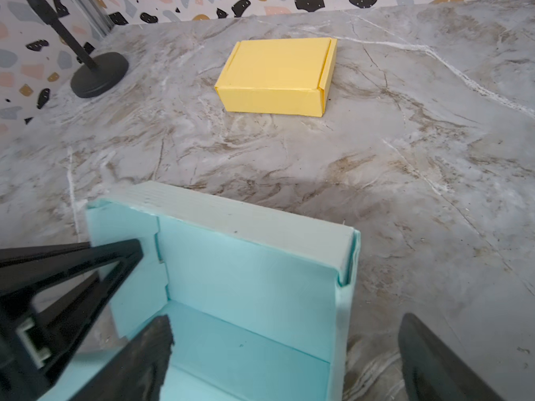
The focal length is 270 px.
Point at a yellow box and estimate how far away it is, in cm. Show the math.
Position in the image: (276, 75)
Edge pixels: (273, 113), (277, 39)
Size in pixels = √((277 − 273)² + (113 − 39)²) = 74 px
Real size ≈ 10.8 cm
Depth = focal length × real size / size in pixels = 270 × 10.8 / 74 = 39.4 cm
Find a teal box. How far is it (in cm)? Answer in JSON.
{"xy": [247, 272], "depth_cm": 18.7}
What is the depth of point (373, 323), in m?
0.229
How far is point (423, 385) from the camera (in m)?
0.080
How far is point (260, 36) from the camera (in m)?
0.499
